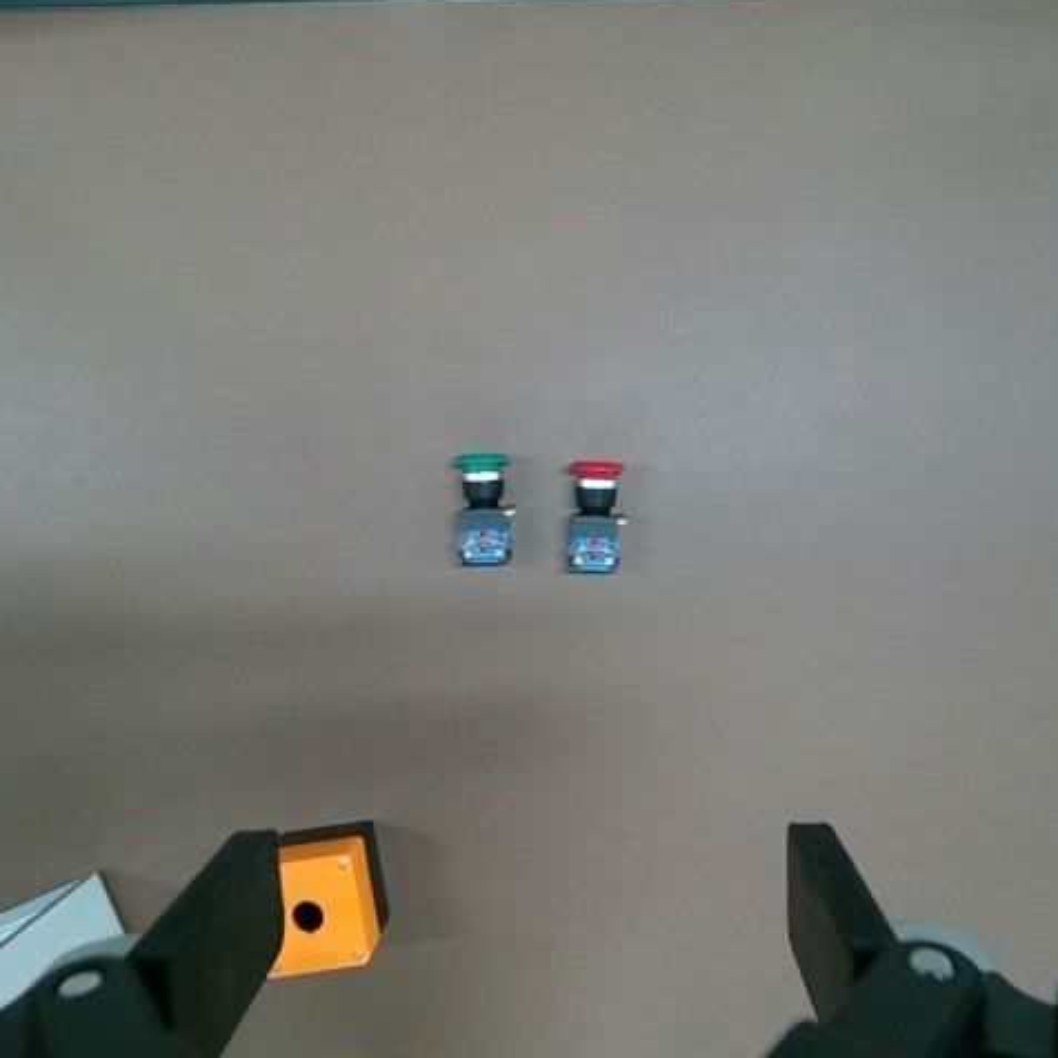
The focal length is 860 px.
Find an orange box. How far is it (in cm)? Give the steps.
Location: (318, 899)
Edges: (312, 836), (330, 970)
Apparent size = √((330 − 312)² + (970 − 836)²) = 135 px
Real size ≈ 9.1 cm
Distance = focal length × real size / apparent size = 860 × 9.1 / 135 = 58.0 cm
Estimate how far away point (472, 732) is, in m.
0.642
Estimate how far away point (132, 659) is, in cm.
64.2
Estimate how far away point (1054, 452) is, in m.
0.621
